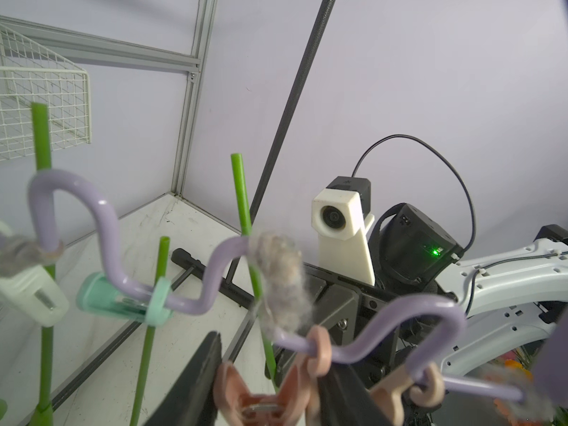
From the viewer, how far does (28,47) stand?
30.2cm

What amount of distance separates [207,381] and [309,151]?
2.122 feet

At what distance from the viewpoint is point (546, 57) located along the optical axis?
0.483m

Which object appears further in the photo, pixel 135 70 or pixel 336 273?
pixel 135 70

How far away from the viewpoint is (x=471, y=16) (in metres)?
0.486

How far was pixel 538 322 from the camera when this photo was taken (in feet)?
1.185

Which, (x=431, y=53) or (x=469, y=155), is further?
(x=469, y=155)

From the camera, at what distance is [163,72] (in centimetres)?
57.5

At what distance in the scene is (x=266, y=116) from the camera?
26.43 inches

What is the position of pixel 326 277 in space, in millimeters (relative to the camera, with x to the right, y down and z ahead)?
(36, 53, 213)

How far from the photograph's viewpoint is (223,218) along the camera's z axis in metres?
0.854

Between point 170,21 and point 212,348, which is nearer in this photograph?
point 212,348

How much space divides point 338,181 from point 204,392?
6.66 inches

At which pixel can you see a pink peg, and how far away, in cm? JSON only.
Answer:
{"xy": [262, 396], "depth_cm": 8.1}

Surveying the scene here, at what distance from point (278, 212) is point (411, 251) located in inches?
21.94

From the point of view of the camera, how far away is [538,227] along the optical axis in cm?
59.9

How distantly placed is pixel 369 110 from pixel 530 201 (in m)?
0.415

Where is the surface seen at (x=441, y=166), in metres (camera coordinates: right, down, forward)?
(0.380, -0.106, 0.601)
